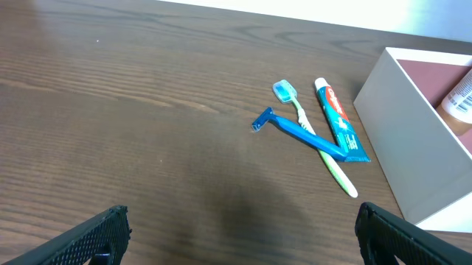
> Suppose you trimmed away the right half of the picture. Would most of the bottle @ column 454, row 107 remain?
no
> Suppose a hand presses on the camera-view left side of the bottle @ column 454, row 107 and shoves it sideways; will the bottle @ column 454, row 107 go toward the gripper or away from the gripper?
away from the gripper
